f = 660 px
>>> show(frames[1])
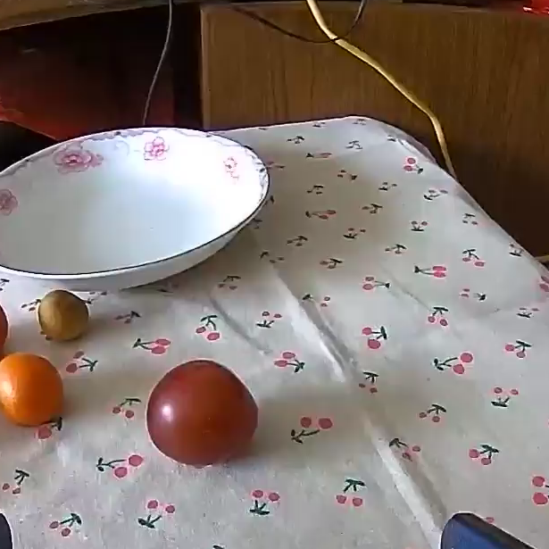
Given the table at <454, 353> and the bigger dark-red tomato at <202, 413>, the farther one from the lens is the table.
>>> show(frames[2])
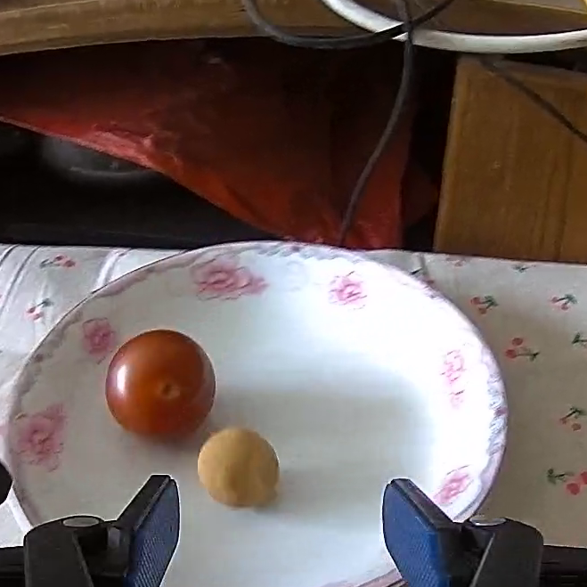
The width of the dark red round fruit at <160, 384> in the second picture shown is 41 millimetres.
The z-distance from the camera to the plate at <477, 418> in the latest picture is 228 millimetres.
